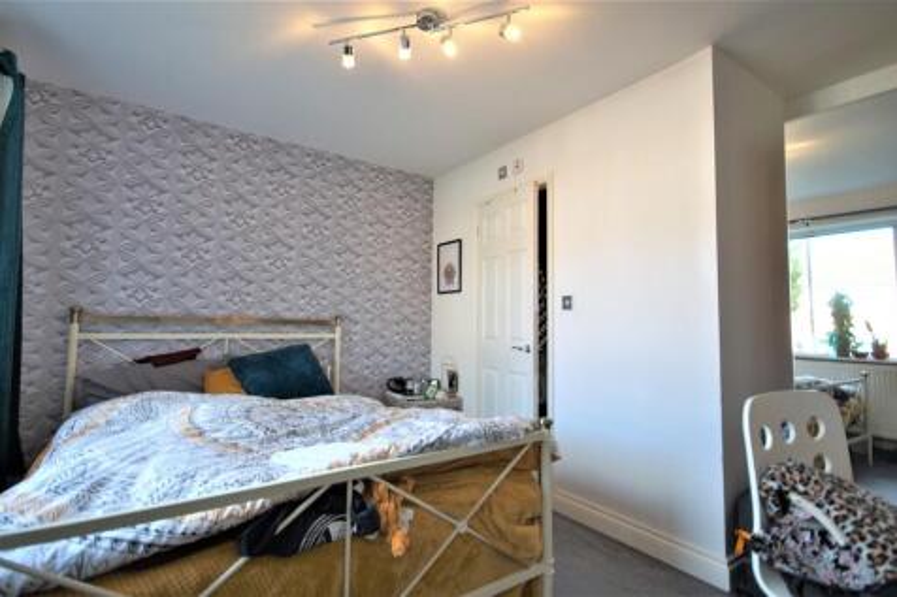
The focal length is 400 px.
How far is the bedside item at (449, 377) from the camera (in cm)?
309.2
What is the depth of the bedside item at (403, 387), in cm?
301.5
